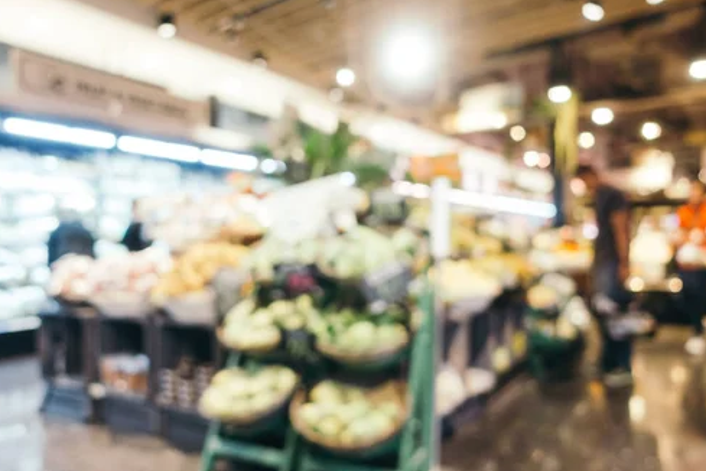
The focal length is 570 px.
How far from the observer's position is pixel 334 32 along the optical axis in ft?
22.1

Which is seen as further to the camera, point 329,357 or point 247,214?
point 247,214

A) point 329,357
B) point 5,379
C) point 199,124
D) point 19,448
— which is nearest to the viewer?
point 329,357

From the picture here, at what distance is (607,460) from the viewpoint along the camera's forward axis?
11.7ft

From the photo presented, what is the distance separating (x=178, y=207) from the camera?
13.8 feet

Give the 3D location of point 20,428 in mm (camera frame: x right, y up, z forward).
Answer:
(-2367, -1373, 4015)

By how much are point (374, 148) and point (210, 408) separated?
1.87 meters

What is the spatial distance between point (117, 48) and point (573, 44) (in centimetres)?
578

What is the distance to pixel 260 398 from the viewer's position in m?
3.07

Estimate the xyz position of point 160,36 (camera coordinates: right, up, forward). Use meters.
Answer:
(-2.39, 2.47, 6.98)

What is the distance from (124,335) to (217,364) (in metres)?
1.12

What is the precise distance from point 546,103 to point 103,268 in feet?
21.8

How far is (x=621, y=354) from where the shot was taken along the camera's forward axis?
5.61m

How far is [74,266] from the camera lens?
4485mm

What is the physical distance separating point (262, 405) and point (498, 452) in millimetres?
1641

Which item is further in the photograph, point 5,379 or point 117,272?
point 5,379

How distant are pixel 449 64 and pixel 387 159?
5213mm

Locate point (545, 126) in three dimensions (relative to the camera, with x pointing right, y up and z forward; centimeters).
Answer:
(342, 195, 1015)

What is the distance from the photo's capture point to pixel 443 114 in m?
11.0

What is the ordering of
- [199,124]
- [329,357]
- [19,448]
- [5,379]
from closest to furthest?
[329,357] < [19,448] < [5,379] < [199,124]

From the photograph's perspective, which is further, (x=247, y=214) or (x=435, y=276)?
(x=247, y=214)

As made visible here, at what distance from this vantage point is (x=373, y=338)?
2896mm

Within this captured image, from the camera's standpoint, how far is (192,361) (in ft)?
12.8
